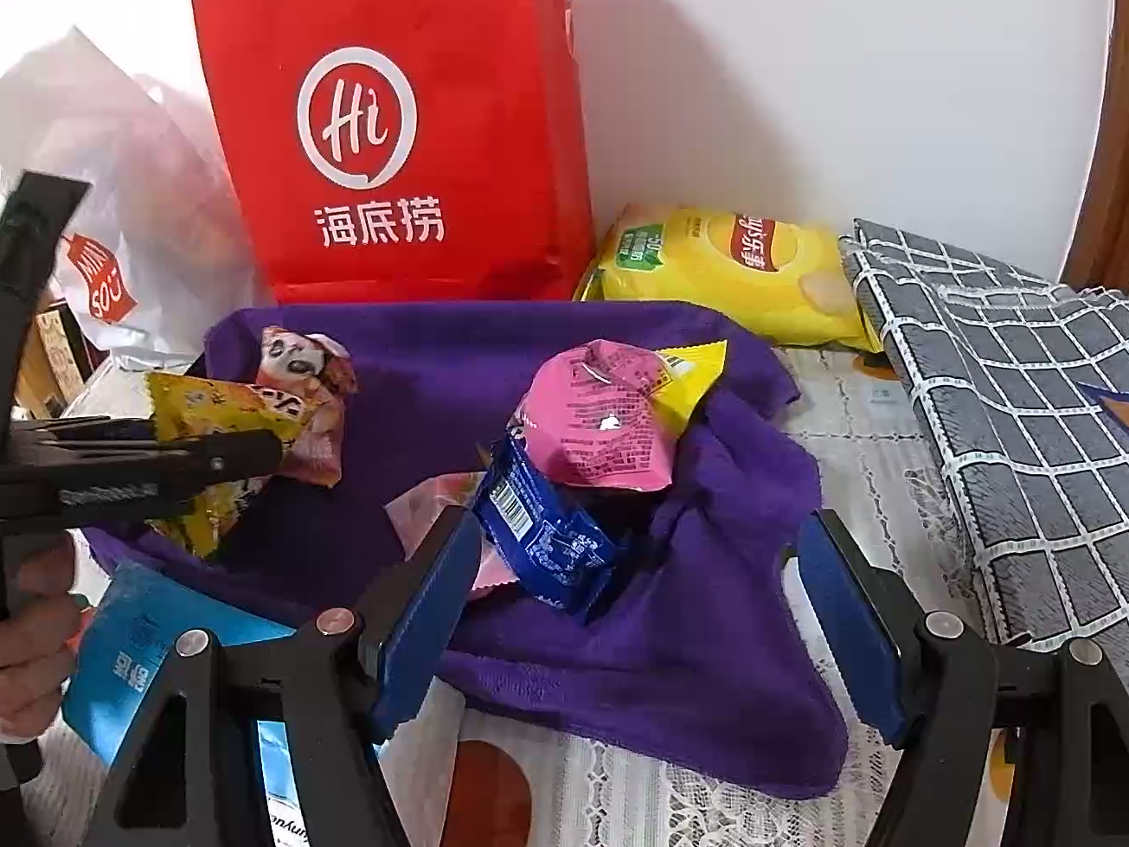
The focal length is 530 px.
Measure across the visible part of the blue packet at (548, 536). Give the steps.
Real size ≈ 5.9 cm
Edge pixels: (485, 474), (604, 591)
Apparent size = √((604 - 485)² + (591 - 474)²) = 167 px
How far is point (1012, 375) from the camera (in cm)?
26.4
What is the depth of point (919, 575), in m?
0.19
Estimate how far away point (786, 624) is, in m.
0.18
